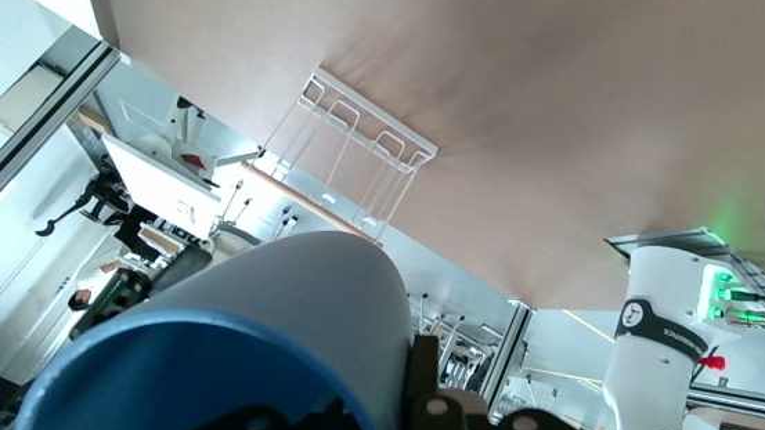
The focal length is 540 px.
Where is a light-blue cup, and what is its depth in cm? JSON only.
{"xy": [291, 328], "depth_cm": 10.8}
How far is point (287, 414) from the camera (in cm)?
18.0
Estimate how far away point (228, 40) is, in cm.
83.6
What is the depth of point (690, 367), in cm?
71.6
